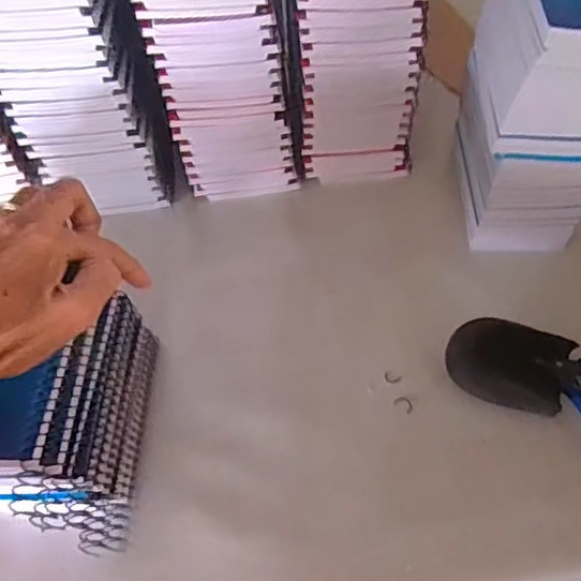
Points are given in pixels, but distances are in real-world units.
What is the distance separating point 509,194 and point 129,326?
0.951ft

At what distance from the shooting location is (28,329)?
319mm

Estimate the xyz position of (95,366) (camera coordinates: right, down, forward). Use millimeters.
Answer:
(-113, 46, 369)

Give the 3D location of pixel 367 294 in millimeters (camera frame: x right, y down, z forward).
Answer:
(63, 4, 485)

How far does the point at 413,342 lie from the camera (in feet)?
1.46

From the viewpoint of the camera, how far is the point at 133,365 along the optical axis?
1.359ft

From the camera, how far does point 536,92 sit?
0.39m

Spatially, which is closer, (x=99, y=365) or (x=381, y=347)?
(x=99, y=365)

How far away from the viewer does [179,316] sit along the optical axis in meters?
0.48

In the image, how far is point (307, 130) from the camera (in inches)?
20.38

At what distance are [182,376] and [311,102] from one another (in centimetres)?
23.6

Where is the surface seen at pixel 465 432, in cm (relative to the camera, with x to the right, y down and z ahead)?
(12.0, 9.7, 39.4)

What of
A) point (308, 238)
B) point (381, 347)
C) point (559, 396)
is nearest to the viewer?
point (559, 396)

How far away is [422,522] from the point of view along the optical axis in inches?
14.37

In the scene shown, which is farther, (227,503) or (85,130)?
(85,130)

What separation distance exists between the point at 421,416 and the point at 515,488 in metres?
0.08

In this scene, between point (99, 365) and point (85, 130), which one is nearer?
point (99, 365)

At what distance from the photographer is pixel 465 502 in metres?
0.37

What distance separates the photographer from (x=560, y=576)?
347mm

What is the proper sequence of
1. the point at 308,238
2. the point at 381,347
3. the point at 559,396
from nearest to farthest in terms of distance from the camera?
the point at 559,396
the point at 381,347
the point at 308,238

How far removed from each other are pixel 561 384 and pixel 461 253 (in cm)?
14.2

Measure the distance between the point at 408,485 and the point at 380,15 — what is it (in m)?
0.33

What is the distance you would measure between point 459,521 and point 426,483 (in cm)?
3.2
